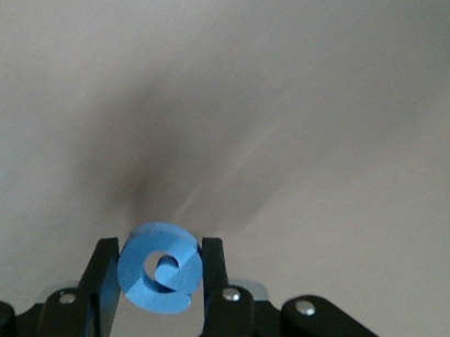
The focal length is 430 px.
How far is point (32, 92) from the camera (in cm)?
16.5
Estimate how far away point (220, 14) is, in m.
0.17
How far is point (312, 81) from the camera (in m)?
0.18
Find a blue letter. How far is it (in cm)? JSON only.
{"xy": [159, 270], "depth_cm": 14.3}
